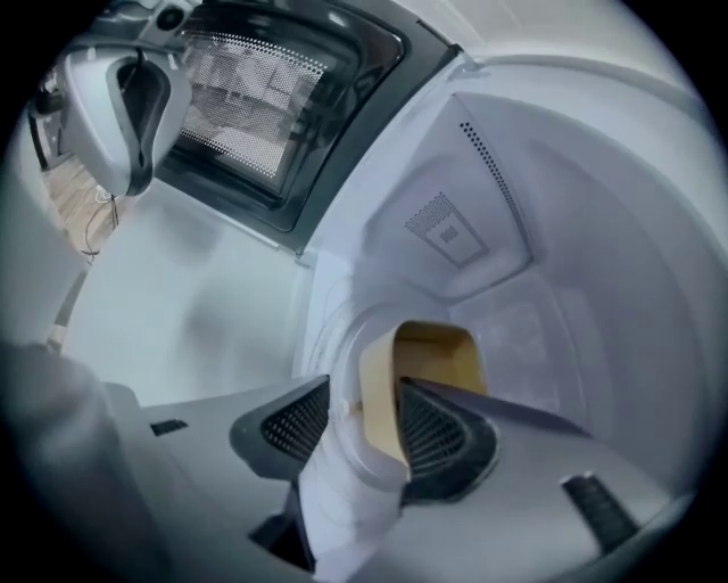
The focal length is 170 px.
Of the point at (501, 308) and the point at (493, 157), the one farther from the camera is the point at (501, 308).
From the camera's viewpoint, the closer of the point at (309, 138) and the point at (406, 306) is the point at (309, 138).
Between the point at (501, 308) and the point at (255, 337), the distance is 35.3 cm.
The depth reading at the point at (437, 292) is 27.7 cm.
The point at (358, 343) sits 15.6 cm from the camera.
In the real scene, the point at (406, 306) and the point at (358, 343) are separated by 9.9 cm, point to point.
